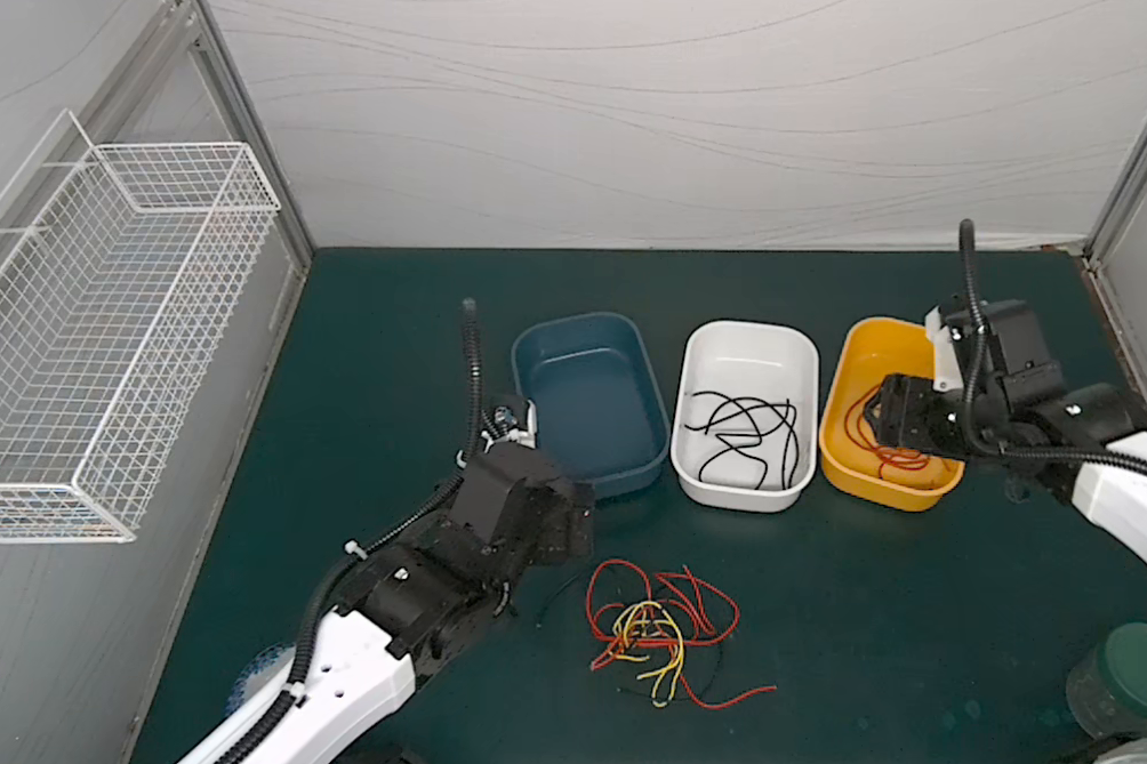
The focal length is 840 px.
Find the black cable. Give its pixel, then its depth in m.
(740, 424), 1.042 m
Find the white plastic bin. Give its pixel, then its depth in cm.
(744, 405), 105.1 cm
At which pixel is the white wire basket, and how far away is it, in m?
(49, 378), 0.694 m
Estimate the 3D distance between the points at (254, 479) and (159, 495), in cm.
39.8
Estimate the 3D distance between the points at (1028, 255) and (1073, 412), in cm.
74.5
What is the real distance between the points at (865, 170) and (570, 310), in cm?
46.5
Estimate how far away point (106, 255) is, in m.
0.777
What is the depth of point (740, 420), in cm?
104.5
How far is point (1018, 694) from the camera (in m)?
0.842
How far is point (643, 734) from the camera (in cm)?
81.4
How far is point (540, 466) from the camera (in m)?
0.619
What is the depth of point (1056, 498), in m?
0.582
